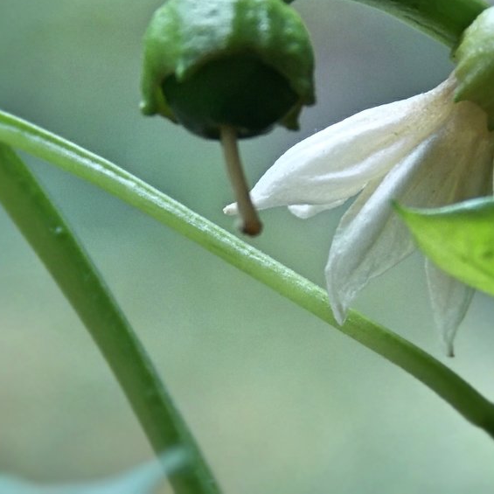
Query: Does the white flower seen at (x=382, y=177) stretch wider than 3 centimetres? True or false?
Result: false
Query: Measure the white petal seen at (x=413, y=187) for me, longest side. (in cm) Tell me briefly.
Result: Roughly 1.3 centimetres.
